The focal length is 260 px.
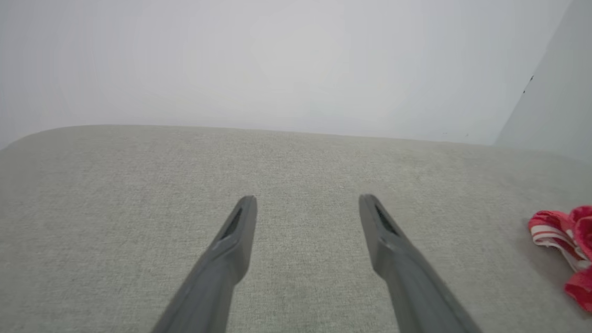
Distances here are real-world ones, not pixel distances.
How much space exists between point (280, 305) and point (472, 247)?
0.631 ft

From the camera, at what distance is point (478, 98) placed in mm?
644

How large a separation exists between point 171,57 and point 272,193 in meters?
0.406

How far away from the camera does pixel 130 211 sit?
9.81 inches

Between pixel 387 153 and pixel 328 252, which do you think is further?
pixel 387 153

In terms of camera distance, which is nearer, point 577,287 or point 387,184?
point 577,287

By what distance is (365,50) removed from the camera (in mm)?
547

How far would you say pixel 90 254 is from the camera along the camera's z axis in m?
0.209

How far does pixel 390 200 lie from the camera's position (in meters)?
0.287

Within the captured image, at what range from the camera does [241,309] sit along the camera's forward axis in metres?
0.181

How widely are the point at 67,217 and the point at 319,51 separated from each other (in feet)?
1.617

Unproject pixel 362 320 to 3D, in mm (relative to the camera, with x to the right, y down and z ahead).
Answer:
(47, 110, 181)

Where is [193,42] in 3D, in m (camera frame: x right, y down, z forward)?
(-0.201, -0.244, 0.504)

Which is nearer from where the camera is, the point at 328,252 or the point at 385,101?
the point at 328,252

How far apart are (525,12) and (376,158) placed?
0.554m

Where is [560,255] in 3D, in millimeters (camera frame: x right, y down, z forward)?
(271, 92, 241)

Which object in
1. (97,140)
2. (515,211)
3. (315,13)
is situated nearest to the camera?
(515,211)

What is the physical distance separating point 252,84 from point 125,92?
10.28 inches

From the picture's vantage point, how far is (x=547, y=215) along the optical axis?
256 millimetres

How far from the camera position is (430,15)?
51.9 cm

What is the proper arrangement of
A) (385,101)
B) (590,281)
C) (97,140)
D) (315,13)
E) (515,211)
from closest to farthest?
(590,281) → (515,211) → (97,140) → (315,13) → (385,101)

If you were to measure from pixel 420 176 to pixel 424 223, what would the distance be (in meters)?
0.094

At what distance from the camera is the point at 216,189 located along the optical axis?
0.282m
